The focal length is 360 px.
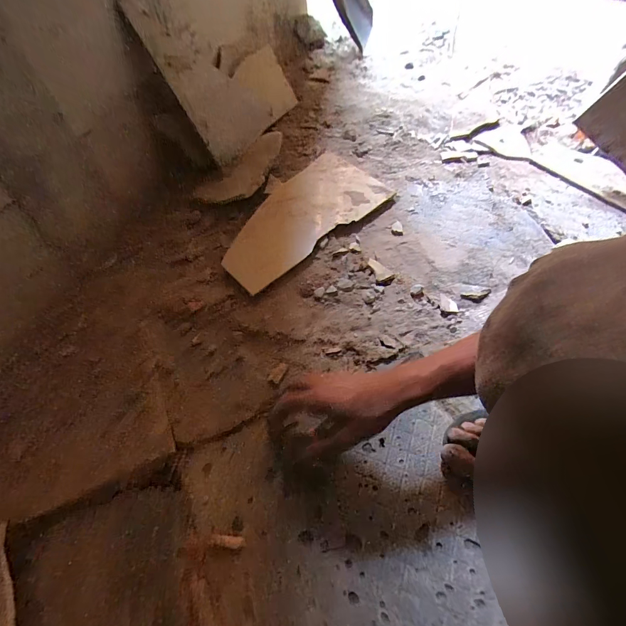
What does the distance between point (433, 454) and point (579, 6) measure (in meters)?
1.614

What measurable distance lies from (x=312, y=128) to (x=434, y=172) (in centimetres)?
33.0

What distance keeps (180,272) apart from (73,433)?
1.040 feet

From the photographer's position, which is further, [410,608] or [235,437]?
[235,437]

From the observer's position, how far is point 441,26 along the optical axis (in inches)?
45.37

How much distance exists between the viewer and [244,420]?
55.0 centimetres

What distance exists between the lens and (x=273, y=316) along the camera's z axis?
2.067ft

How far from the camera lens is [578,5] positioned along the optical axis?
4.022 ft

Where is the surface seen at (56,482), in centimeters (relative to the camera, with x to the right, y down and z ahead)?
(-37.4, 24.7, 52.1)

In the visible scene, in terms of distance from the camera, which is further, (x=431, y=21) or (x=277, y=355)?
(x=431, y=21)

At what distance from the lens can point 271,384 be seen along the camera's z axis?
0.578 m

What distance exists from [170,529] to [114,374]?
25.9 cm

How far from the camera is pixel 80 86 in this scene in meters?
0.697

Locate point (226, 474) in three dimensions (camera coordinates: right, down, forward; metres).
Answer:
(-0.122, 0.228, 0.503)

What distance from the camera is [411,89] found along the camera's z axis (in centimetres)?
100.2

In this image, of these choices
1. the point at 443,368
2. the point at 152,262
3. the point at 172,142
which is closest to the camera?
the point at 443,368

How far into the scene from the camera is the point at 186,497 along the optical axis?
49.6 cm

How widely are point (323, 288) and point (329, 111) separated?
0.576 meters

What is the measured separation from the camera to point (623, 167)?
70.4 centimetres

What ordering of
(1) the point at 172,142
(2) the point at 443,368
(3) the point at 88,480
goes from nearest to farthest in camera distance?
(2) the point at 443,368 < (3) the point at 88,480 < (1) the point at 172,142

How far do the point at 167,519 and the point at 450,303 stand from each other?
55.4 centimetres

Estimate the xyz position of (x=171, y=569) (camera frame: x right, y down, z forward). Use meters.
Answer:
(-0.179, 0.324, 0.452)
